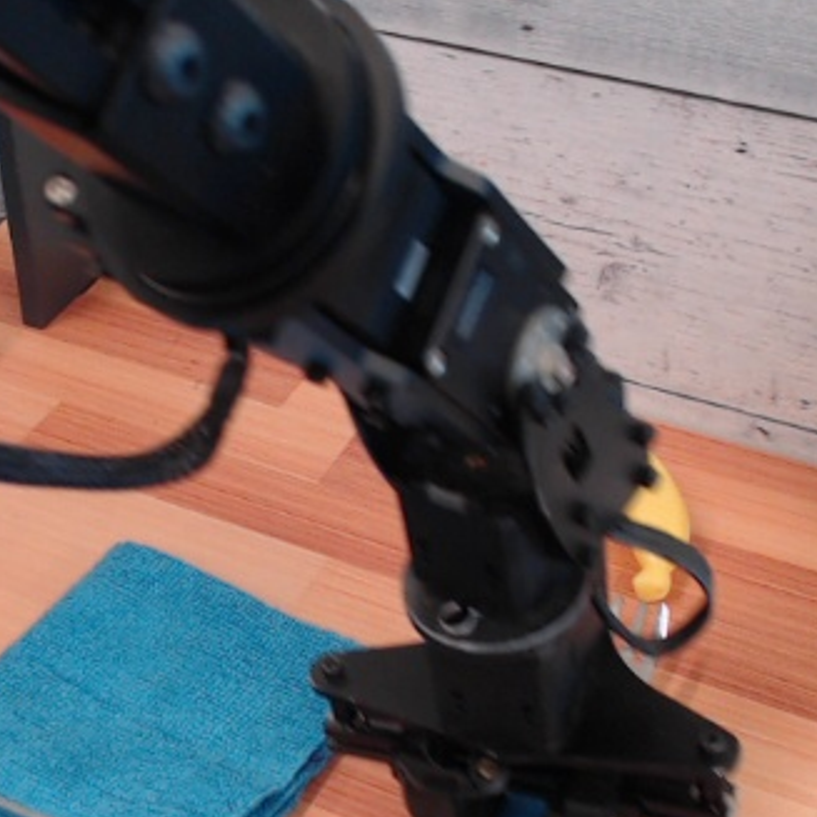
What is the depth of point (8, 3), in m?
0.157
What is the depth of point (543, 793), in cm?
36.7
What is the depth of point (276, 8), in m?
0.182
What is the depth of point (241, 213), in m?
0.194
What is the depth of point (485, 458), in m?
0.296
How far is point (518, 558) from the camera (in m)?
0.297
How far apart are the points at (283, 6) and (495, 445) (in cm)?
12.9
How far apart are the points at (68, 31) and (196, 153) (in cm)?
2.3
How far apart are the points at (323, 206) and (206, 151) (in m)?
0.019
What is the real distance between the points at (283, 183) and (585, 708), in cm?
18.5
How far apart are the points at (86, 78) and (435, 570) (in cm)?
16.1
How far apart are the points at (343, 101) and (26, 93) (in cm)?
4.1
